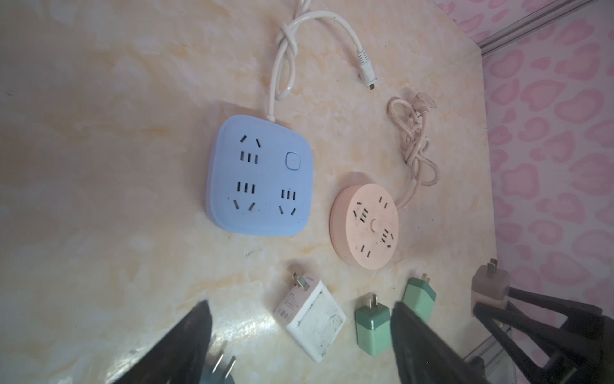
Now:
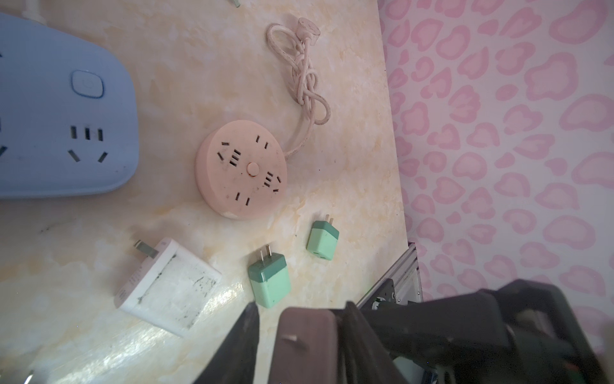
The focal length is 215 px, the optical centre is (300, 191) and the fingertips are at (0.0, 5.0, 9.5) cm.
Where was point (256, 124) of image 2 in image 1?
[381, 187]
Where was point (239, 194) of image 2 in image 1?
[363, 247]
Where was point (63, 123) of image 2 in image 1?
[278, 188]
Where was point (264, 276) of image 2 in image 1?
[373, 324]
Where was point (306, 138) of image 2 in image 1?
[413, 197]
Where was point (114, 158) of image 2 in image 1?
[298, 212]
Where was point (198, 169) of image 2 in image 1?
[333, 220]
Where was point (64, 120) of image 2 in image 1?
[279, 185]
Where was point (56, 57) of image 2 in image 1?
[281, 144]
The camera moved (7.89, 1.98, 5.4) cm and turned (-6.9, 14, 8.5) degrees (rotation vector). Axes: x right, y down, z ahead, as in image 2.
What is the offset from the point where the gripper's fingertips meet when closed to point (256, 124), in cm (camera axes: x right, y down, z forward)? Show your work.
Match in image 1: (381, 187)
Lens distortion: small
Without the rotation = (381, 187) rotated by (6.9, -14, -8.5) degrees = (323, 154)
Parallax in x = 323 - 256 = 67 px
Pixels from centre = 323 - 300 = 23 px
Depth = (focal length · move right - pixels from centre · move ahead) / parallax = (215 · 7.89 - 23 · 5.4) / 67 = (1696.35 - 124.2) / 67 = 1572.15 / 67 = 23.5 cm
Right of the camera ≈ -4.7 cm
Down from the camera ≈ -6.9 cm
From the fingertips = (right, down, depth) - fingertips = (-4.7, -6.9, 23.5) - (0.0, 5.0, 9.5) = (-4.7, -11.9, 14.0) cm
Between the fingers? no
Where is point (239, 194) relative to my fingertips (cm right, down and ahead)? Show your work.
Match in image 1: (363, 247)
Lens distortion: small
Without the rotation = (363, 247) rotated by (6.9, -14, -8.5) degrees = (313, 213)
Parallax in x = 313 - 239 = 74 px
Pixels from centre = 313 - 300 = 13 px
Depth = (focal length · move right - pixels from centre · move ahead) / parallax = (215 · 7.89 - 13 · 5.4) / 74 = (1696.35 - 70.2) / 74 = 1626.15 / 74 = 22.0 cm
Right of the camera = (x - centre x) · depth / focal length = (239 - 300) · 22.0 / 215 = -6.2 cm
Down from the camera = (y - centre y) · depth / focal length = (194 - 191) · 22.0 / 215 = 0.3 cm
From the fingertips = (right, down, depth) - fingertips = (-6.2, 0.3, 22.0) - (0.0, 5.0, 9.5) = (-6.2, -4.7, 12.5) cm
Between the fingers? no
